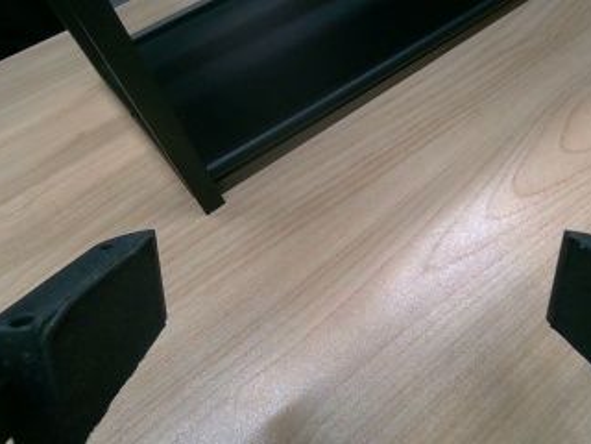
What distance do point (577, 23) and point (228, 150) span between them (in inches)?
6.92

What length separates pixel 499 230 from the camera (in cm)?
12.1

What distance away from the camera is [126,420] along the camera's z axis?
113mm

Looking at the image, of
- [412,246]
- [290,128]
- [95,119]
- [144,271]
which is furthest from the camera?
[95,119]

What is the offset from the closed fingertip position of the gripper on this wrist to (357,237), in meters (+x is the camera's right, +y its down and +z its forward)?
(0.006, -0.002, 0.021)

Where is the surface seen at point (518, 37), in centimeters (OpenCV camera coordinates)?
(10.8, -8.9, 18.8)

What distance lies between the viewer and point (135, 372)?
122 millimetres

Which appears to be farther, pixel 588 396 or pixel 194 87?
pixel 194 87

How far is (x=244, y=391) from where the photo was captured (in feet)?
0.36

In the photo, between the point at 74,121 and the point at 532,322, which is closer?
the point at 532,322

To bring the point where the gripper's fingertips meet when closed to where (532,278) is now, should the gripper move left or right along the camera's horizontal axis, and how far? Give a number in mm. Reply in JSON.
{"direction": "right", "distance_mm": 51}

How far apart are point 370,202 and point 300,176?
3.3 centimetres

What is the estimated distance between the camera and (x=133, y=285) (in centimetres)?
7.6

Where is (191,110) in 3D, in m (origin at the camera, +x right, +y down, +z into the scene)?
(-0.052, -0.056, 0.205)

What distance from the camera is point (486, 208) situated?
0.13m

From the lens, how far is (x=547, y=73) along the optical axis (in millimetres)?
165

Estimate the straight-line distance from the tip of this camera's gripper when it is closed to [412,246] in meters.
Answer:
0.03

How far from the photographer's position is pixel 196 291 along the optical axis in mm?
137

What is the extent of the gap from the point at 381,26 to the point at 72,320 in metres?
0.21

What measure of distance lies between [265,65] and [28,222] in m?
0.14

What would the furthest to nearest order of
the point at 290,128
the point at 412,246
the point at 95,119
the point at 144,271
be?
the point at 95,119 → the point at 290,128 → the point at 412,246 → the point at 144,271

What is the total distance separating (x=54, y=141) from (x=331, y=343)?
0.716ft

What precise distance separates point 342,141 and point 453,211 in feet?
0.20

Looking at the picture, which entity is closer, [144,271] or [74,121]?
[144,271]

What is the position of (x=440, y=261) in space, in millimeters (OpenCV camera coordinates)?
(44, 12, 119)

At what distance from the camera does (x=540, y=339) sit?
0.10 metres

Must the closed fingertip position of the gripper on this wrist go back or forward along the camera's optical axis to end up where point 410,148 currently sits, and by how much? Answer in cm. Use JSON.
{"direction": "forward", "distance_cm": 4.3}
